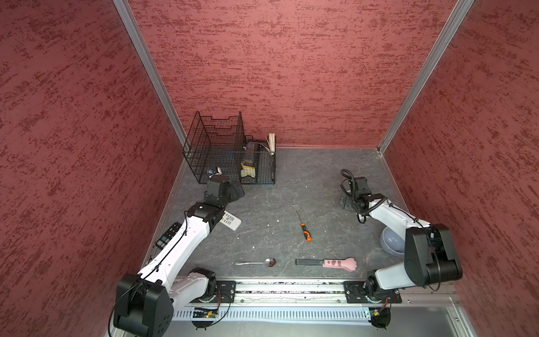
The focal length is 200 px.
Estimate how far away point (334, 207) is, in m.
0.99
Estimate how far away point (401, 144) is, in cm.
110.9
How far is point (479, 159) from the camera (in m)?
0.68
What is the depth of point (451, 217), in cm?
78.1
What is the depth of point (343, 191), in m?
0.79
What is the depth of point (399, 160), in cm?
112.1
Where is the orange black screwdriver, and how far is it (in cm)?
(307, 235), 86.9 cm
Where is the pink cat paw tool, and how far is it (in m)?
(350, 264), 0.794 m
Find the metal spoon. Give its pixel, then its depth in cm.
(271, 262), 79.8 cm
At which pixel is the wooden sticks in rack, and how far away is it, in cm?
(271, 139), 98.9 cm
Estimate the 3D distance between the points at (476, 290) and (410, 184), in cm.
47.7
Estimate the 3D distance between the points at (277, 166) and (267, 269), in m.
0.53
